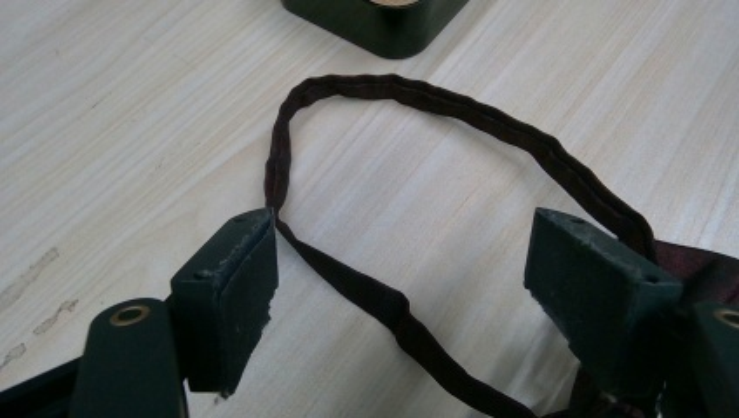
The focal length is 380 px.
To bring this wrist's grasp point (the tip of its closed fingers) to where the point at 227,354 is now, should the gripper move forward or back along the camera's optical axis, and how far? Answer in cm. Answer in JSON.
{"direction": "back", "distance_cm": 4.3}

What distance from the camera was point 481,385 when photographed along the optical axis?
12.6 centimetres

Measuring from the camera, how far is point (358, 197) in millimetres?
159

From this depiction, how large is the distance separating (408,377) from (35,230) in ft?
0.562

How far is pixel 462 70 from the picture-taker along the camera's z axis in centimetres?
18.3

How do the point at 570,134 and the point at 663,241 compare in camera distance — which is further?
the point at 570,134

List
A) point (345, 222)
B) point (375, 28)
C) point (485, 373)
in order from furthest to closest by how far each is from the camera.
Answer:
point (375, 28)
point (345, 222)
point (485, 373)

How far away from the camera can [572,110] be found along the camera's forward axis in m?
0.169

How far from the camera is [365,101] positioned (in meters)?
0.180

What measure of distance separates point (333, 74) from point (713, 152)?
0.170 meters

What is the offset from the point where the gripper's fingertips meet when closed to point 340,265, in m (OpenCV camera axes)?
(-0.021, 0.014, 0.031)

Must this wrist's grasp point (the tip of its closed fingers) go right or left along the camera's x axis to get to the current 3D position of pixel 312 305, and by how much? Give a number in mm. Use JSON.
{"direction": "left", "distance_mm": 31}

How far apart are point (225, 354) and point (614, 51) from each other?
0.687 ft

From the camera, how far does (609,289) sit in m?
0.072

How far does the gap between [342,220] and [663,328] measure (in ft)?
0.363

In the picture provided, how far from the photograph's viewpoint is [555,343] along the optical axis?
0.131 metres

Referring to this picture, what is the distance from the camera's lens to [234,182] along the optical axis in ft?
0.549

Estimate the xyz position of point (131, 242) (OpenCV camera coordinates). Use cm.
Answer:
(-10.1, 1.4, 15.9)

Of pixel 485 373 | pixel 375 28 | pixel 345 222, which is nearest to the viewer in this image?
pixel 485 373

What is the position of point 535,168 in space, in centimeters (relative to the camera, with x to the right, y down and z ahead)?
(7.0, -1.7, 15.9)

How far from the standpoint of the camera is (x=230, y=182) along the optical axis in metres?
0.167

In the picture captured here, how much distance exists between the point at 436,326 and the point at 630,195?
94 mm

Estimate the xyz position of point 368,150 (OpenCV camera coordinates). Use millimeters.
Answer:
(-1, -26, 169)

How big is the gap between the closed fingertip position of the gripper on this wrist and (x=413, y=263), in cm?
3.6

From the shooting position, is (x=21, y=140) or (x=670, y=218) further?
(x=21, y=140)
